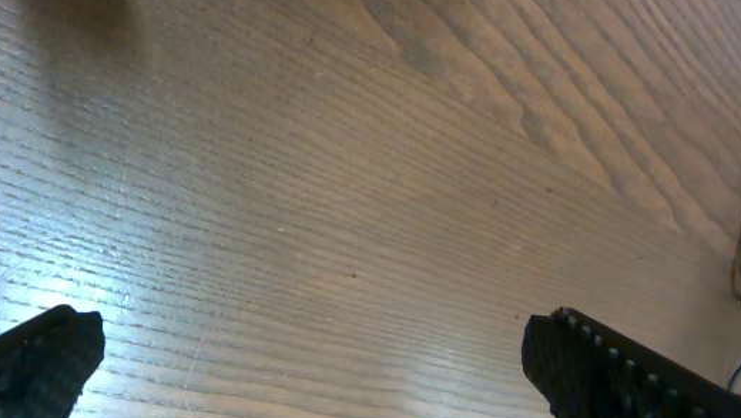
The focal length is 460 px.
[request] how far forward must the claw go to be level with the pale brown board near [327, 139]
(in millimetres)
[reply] 101 millimetres
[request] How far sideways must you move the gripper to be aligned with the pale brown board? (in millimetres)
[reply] 5 millimetres right
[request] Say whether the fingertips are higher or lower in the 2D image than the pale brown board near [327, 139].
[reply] lower
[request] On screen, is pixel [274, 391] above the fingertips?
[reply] no
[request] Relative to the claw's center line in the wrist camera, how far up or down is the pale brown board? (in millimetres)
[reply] 2 millimetres up
